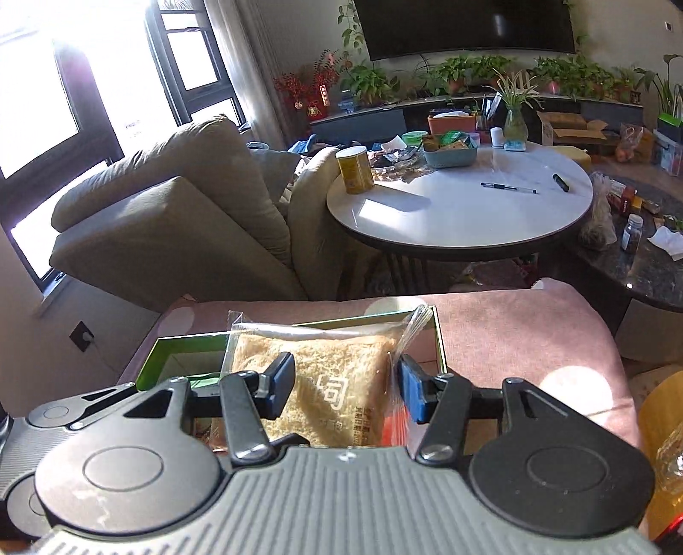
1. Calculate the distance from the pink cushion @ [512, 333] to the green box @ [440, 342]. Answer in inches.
The vector from the pink cushion @ [512, 333] to the green box @ [440, 342] has a length of 4.3 in.
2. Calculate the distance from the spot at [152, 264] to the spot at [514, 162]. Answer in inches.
The vector from the spot at [152, 264] to the spot at [514, 162] has a length of 37.5 in.
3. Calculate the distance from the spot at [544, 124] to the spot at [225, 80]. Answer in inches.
The vector from the spot at [544, 124] to the spot at [225, 80] has a length of 85.1 in.
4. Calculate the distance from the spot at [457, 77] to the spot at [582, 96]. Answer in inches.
The vector from the spot at [457, 77] to the spot at [582, 96] has a length of 37.5 in.
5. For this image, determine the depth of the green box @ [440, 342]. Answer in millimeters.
Relative to the camera, the green box @ [440, 342] sits at a depth of 205 mm.
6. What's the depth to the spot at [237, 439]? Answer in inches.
The camera is separated from the spot at [237, 439] by 2.4 in.
